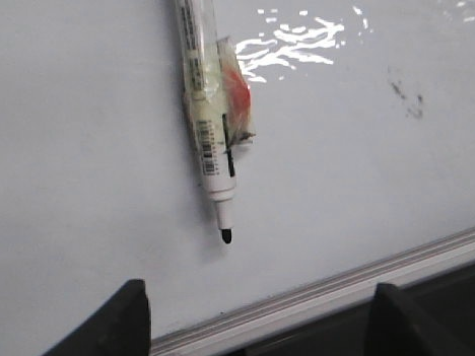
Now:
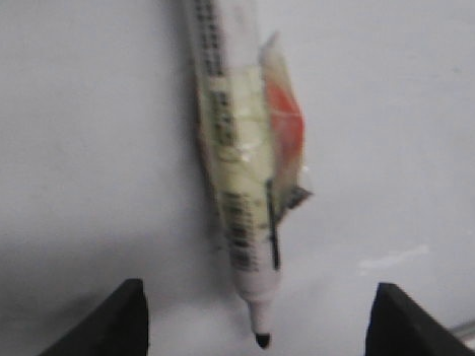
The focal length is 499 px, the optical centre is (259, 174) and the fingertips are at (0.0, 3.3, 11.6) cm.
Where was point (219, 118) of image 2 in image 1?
[194, 73]
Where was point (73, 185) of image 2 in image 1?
[107, 135]
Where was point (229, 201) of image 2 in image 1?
[200, 127]
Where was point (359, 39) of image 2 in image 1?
[281, 46]
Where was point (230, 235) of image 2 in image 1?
[202, 151]
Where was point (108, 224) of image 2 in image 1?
[128, 163]
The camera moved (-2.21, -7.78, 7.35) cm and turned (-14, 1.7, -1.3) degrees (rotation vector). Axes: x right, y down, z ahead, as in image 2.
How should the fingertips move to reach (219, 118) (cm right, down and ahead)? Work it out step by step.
Same point in image 1: (194, 73)
Lens distortion: small
Without the rotation = (194, 73) rotated by (14, -1.7, 1.3) degrees = (177, -66)
Parallax in y = -66 - 118 = -184 px
Pixels from centre = -66 - 174 = -240 px
Depth = (focal length * move down - pixels from centre * move ahead) / parallax = (499 * (-7.78) - (-240) * 7.35) / (-184) = (-3882.22 - (-1764)) / (-184) = -2118.22 / (-184) = 11.5 cm
Right of the camera = (x - centre x) * depth / focal length = (219 - 259) * 11.5 / 499 = -0.9 cm
Down from the camera = (y - centre y) * depth / focal length = (118 - 174) * 11.5 / 499 = -1.3 cm
From the fingertips = (right, down, depth) - fingertips = (-0.9, -1.3, 11.5) - (0.0, 3.3, 11.6) = (-0.9, -4.6, -0.1) cm
Between the fingers? no
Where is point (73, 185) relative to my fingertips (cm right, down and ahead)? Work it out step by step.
Same point in image 1: (107, 135)
Lens distortion: small
Without the rotation = (107, 135) rotated by (14, -1.7, 1.3) degrees = (85, 2)
Parallax in y = 2 - 185 = -183 px
Pixels from centre = 2 - 174 = -172 px
Depth = (focal length * move down - pixels from centre * move ahead) / parallax = (499 * (-7.78) - (-172) * 7.35) / (-183) = (-3882.22 - (-1264.2)) / (-183) = -2618.02 / (-183) = 14.3 cm
Right of the camera = (x - centre x) * depth / focal length = (73 - 259) * 14.3 / 499 = -5.3 cm
Down from the camera = (y - centre y) * depth / focal length = (185 - 174) * 14.3 / 499 = 0.3 cm
From the fingertips = (right, down, depth) - fingertips = (-5.3, 0.3, 14.3) - (0.0, 3.3, 11.6) = (-5.3, -3.0, 2.7) cm
Between the fingers? no
